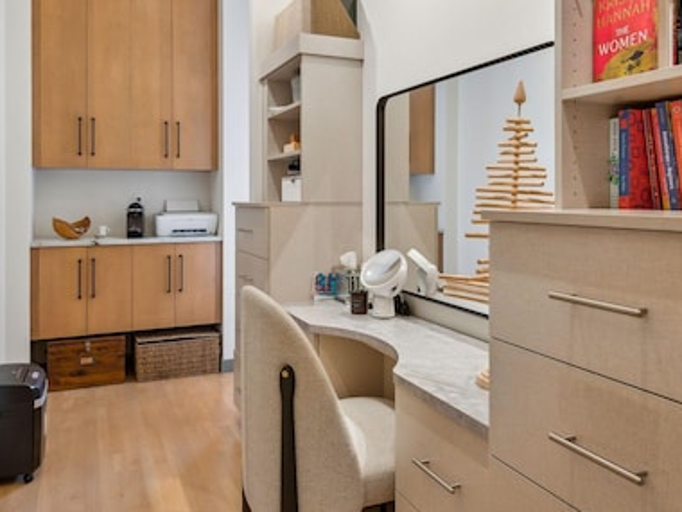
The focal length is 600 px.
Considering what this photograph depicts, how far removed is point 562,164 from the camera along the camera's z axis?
4.12 feet

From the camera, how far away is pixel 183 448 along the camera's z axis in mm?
3076

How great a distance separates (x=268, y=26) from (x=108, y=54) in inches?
55.8

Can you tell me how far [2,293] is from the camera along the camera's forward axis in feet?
11.9

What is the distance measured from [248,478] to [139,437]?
1726 millimetres

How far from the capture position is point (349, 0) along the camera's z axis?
288cm

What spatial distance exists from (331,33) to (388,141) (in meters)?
0.64

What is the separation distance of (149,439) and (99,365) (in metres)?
1.15

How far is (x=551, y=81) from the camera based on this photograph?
168 centimetres

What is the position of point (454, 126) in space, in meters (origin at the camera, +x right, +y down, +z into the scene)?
(0.42, -0.48, 2.18)

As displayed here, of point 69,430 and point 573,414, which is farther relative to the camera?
point 69,430

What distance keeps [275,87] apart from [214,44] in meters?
1.31

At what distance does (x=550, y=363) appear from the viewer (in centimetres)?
112

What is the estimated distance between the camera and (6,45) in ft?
11.8

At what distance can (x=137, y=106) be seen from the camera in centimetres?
422

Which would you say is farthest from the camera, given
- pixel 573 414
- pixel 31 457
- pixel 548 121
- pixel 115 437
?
pixel 115 437

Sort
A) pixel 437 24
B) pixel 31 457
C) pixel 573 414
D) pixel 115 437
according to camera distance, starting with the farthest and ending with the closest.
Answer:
pixel 115 437
pixel 31 457
pixel 437 24
pixel 573 414

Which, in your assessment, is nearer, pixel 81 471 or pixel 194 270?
pixel 81 471

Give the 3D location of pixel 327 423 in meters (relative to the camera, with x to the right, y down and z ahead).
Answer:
(-0.04, 0.44, 1.62)

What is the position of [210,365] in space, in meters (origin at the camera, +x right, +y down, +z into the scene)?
(-0.94, 0.78, 4.38)

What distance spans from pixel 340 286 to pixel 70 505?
146 centimetres

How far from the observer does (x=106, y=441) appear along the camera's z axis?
3.18 meters

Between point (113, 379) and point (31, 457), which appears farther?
point (113, 379)
